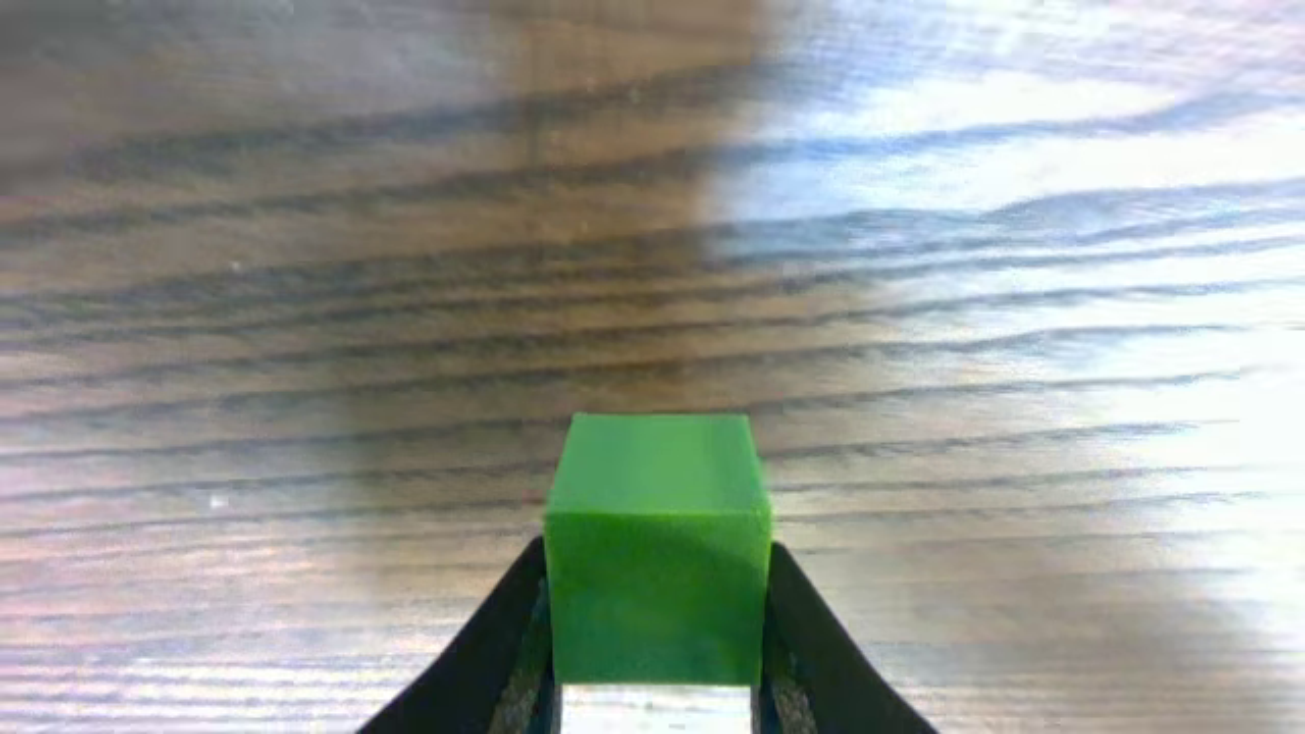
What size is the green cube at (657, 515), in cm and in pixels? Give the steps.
True size ≈ 3.4 cm
Edges: (657, 416), (657, 682)
Apparent size = 682 - 416 = 266 px
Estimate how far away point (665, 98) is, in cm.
10.3
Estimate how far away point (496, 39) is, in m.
0.099
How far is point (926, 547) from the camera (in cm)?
13.4
